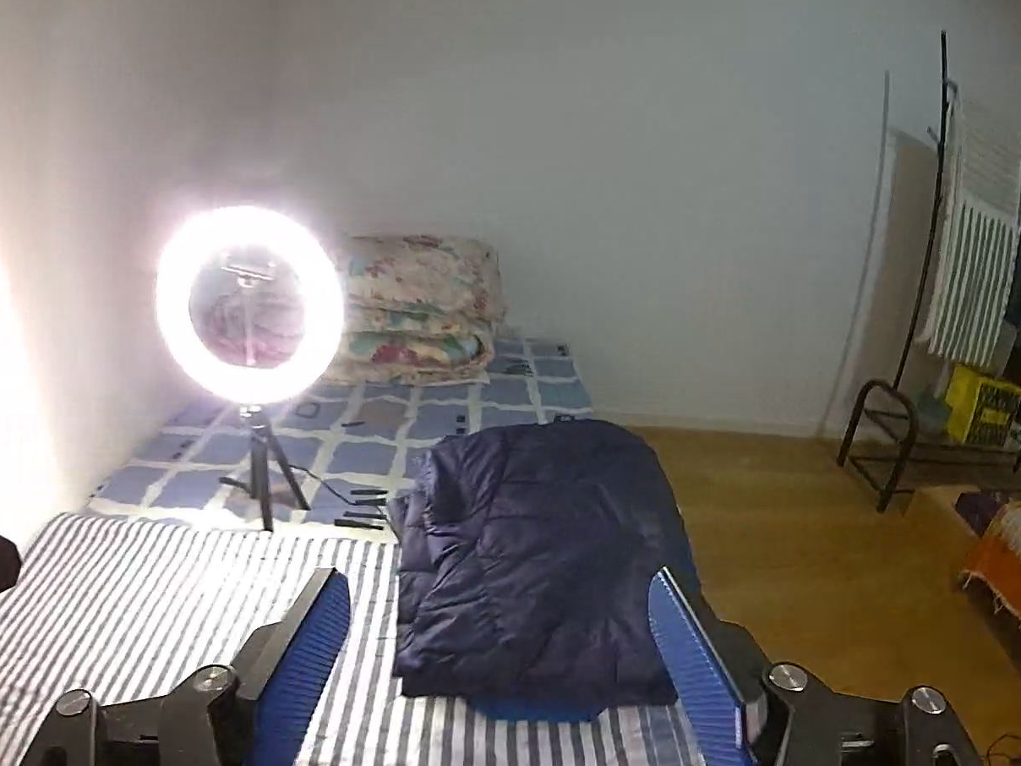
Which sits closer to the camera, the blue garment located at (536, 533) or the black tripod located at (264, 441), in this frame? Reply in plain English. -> Of the blue garment located at (536, 533) and the black tripod located at (264, 441), nearest the camera position is the blue garment.
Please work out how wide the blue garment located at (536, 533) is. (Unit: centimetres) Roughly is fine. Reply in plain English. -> Width-wise, the blue garment located at (536, 533) comes in at 28 centimetres.
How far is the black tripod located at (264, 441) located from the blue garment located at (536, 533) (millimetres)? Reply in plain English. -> The Euclidean distance from the black tripod located at (264, 441) to the blue garment located at (536, 533) measures 417 millimetres.
